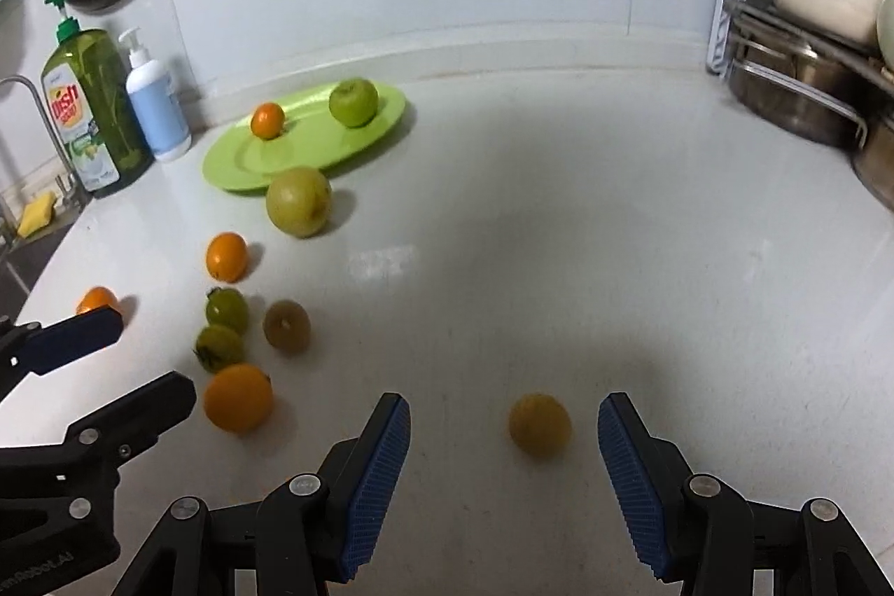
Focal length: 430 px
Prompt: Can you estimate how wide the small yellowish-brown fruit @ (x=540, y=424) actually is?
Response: 1.1 inches

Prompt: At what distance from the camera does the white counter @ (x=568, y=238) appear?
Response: It's roughly 11.0 inches from the lens.

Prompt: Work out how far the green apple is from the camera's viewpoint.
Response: Looks like 14.4 inches.

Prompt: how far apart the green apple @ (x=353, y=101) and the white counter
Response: ~9.8 inches

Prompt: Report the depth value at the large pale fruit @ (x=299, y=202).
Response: That's 10.2 inches.

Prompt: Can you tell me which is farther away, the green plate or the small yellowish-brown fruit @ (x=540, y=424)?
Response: It's the green plate.

